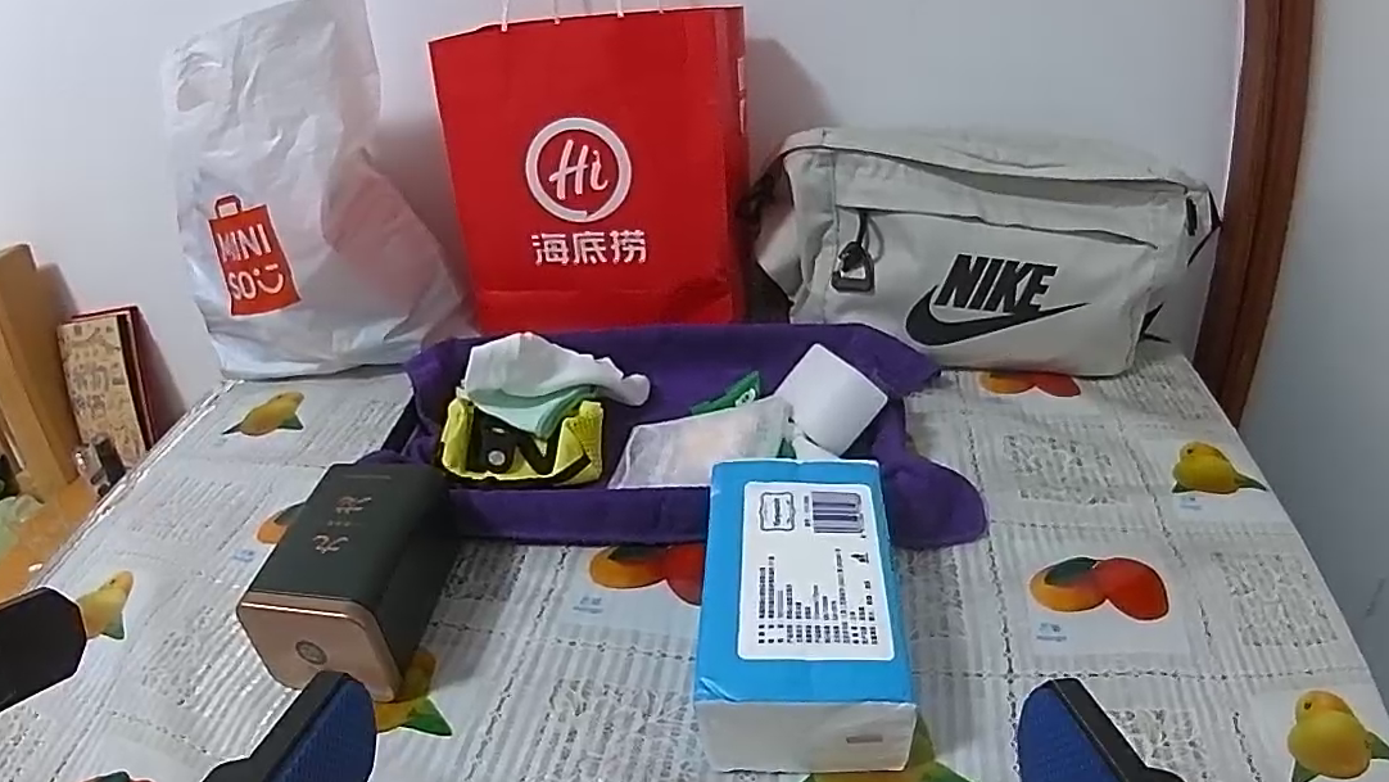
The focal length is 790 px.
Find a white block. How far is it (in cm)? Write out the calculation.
Location: (835, 392)
Edge pixels: (803, 431), (853, 368)
Size in pixels = √((853 - 803)² + (431 - 368)²) = 80 px
True size ≈ 4.9 cm
Depth = focal length × true size / size in pixels = 790 × 4.9 / 80 = 48.4 cm
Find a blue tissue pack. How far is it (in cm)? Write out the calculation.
Location: (802, 604)
Edge pixels: (698, 616), (903, 616)
Size in pixels = 903 - 698 = 205 px
True size ≈ 8.7 cm
Depth = focal length × true size / size in pixels = 790 × 8.7 / 205 = 33.5 cm
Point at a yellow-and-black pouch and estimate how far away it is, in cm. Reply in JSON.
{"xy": [528, 448], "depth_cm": 49.9}
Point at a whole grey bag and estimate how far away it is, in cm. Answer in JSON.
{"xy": [977, 253], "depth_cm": 55.2}
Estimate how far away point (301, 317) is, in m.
0.594
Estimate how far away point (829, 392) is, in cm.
47.7
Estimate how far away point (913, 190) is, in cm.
55.3
